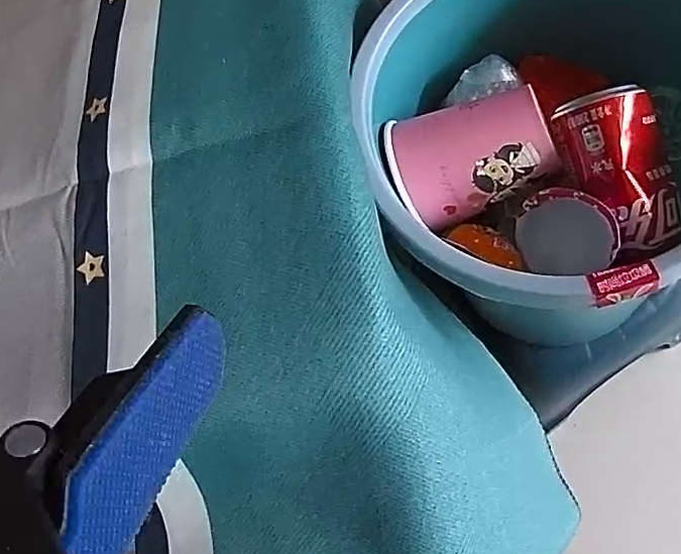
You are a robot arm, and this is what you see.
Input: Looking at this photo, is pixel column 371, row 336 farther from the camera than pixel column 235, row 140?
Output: No.
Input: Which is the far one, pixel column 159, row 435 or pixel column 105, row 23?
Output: Pixel column 105, row 23.
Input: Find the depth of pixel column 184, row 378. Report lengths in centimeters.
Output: 10.8 centimetres.
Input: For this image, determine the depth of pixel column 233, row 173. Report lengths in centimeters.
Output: 27.4 centimetres.
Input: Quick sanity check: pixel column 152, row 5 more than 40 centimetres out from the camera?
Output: No.
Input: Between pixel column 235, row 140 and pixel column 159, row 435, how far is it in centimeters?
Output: 20.2 centimetres.
